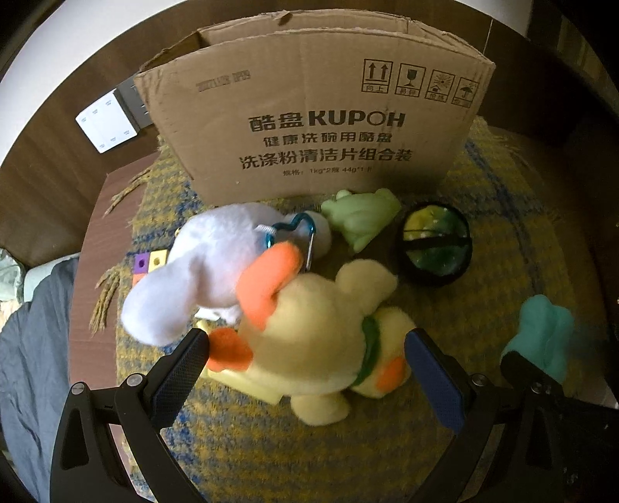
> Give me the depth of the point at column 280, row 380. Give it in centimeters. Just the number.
11.1
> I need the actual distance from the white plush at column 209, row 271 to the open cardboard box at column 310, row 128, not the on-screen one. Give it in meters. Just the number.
0.112
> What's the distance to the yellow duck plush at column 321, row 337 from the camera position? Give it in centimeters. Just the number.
11.0
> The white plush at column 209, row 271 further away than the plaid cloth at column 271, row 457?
no
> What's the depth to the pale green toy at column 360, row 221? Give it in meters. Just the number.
0.169
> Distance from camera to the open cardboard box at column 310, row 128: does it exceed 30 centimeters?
no
